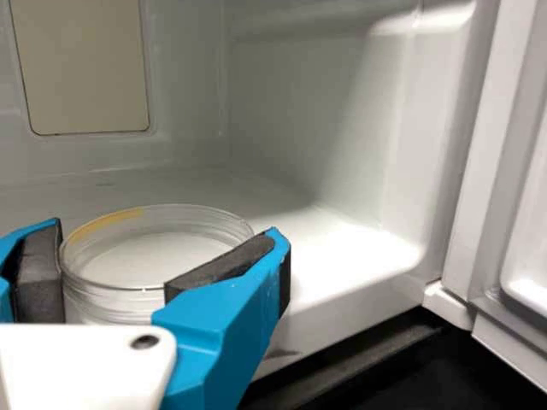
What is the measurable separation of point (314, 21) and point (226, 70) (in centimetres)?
14.6

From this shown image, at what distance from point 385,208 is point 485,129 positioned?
73 millimetres

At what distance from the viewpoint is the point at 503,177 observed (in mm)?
183

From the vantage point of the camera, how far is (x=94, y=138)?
0.36 meters

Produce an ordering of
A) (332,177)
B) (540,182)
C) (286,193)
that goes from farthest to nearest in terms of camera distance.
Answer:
(286,193) > (332,177) > (540,182)

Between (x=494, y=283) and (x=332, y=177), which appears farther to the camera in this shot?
(x=332, y=177)

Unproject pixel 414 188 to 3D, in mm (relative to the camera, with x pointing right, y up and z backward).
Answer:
(81, 8, -219)

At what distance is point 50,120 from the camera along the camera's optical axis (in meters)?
0.34

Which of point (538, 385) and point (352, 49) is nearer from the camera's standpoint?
point (538, 385)

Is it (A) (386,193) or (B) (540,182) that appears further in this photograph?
(A) (386,193)

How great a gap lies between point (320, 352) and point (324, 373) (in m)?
0.01

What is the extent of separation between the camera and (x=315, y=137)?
29.0 centimetres

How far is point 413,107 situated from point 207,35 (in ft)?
0.81

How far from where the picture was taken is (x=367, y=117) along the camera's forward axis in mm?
241

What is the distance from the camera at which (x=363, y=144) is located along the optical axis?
0.25m

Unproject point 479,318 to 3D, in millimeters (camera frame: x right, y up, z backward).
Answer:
(112, -63, -208)

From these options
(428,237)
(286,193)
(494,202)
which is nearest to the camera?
(494,202)

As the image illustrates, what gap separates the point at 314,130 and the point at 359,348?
0.15 meters

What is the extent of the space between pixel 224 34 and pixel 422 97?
0.811 feet

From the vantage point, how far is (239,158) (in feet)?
1.30

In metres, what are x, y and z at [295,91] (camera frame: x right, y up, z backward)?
(0.019, 0.087, -0.303)

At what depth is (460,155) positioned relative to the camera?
0.663 feet

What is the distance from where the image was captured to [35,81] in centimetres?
32.0
